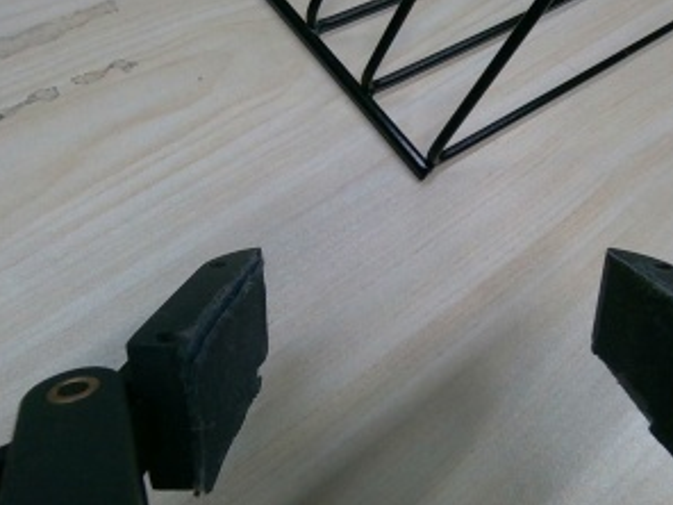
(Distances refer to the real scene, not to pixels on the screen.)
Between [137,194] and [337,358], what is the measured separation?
0.071 metres

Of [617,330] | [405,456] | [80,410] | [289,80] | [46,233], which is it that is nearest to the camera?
[80,410]

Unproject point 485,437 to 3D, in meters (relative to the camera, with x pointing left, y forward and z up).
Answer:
(-0.037, 0.118, -0.045)

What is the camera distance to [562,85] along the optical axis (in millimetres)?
166

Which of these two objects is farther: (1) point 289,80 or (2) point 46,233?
(1) point 289,80

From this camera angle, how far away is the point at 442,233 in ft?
0.461

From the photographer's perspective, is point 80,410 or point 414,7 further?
point 414,7

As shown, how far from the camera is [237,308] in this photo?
82 millimetres

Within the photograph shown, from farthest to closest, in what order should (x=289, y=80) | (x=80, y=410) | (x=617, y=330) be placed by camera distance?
(x=289, y=80)
(x=617, y=330)
(x=80, y=410)

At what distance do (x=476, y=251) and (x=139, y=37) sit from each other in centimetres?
12.7

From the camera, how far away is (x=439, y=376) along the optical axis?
12.4 centimetres

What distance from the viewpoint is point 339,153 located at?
150 millimetres

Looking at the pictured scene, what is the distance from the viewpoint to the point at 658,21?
0.604 feet

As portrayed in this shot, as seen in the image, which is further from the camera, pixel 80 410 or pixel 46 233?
pixel 46 233

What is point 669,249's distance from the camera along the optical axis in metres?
0.141

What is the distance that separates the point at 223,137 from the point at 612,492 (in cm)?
14.1

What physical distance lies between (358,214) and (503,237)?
4.3 cm

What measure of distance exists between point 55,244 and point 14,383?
35 millimetres

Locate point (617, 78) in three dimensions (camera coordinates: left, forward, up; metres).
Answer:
(-0.103, 0.170, 0.064)

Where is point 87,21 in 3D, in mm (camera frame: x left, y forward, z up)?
(80, 167, 74)

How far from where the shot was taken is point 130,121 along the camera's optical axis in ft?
0.497

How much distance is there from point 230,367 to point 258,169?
79mm

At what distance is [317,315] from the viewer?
5.09 inches
